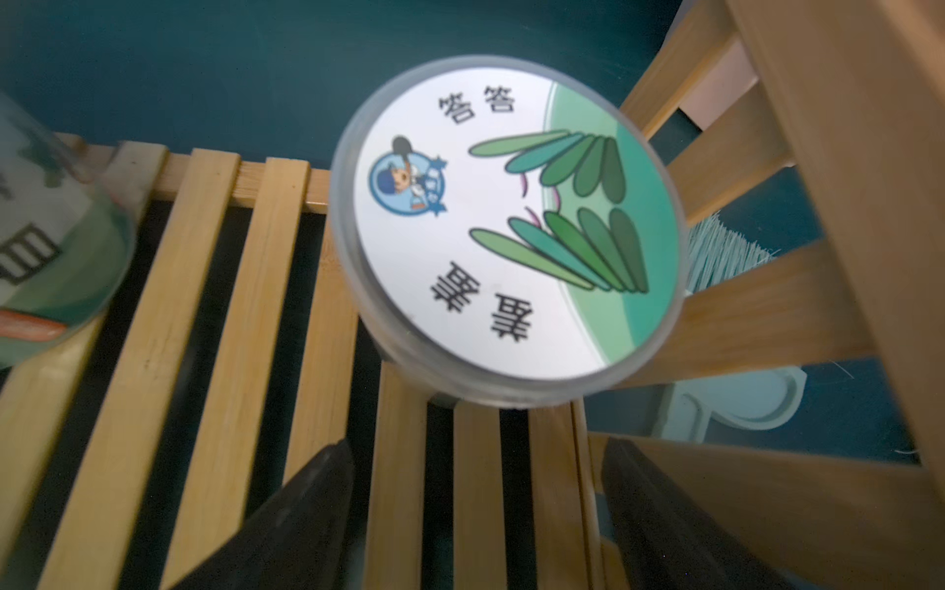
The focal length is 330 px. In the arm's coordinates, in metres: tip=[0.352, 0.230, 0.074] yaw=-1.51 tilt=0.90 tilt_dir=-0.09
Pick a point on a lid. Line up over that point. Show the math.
Lid: pixel (507, 212)
Where the gripper would land: (454, 456)
Gap right in the image ≈ 0.000 m
Gap up in the image ≈ 0.053 m
Image right, in the arm's axes = (cos(yaw), sin(yaw)) = (cos(-1.51), sin(-1.51)) = (0.061, -0.998)
Image up, in the arm's axes = (-sin(yaw), cos(yaw)) = (0.998, 0.061)
Move = gap right · image right + gap up · image up = 0.000 · (0.061, -0.998) + 0.053 · (0.998, 0.061) = (0.053, 0.003) m
Goal = tip + move = (0.352, 0.230) + (0.053, 0.003) = (0.405, 0.233) m
Distance to move = √(0.053² + 0.003²) = 0.053 m
Lined up before moving (within 0.02 m)? 0.053 ≥ 0.02, so no
